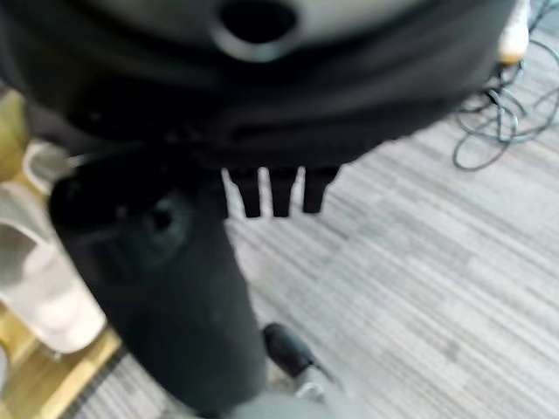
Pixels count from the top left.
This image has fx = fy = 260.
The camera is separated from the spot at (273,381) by 50.7 centimetres.
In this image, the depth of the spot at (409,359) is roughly 48.7 centimetres.
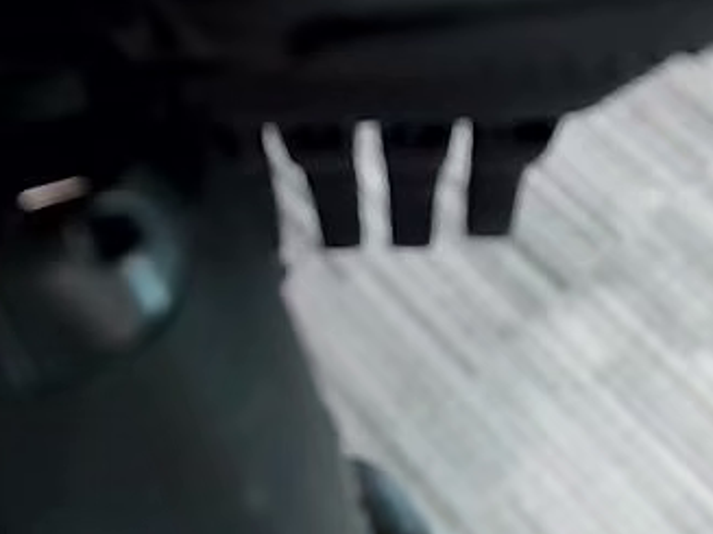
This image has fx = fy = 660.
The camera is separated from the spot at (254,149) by 7.8 centimetres.
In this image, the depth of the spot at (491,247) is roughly 59.9 centimetres.
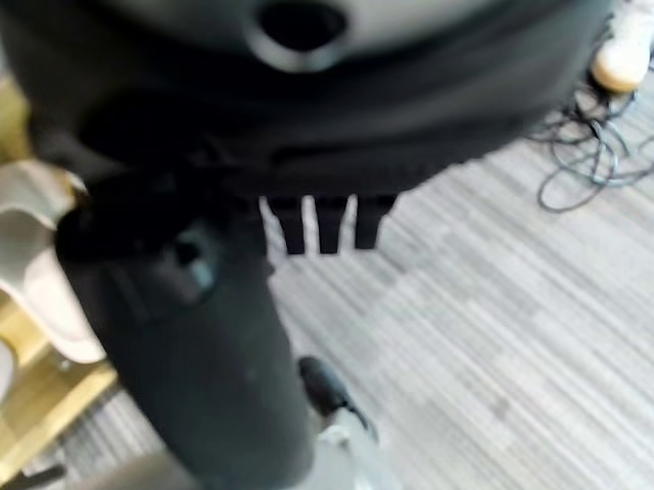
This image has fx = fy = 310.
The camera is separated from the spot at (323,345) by 56.4 centimetres.
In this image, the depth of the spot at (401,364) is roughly 54.6 centimetres.
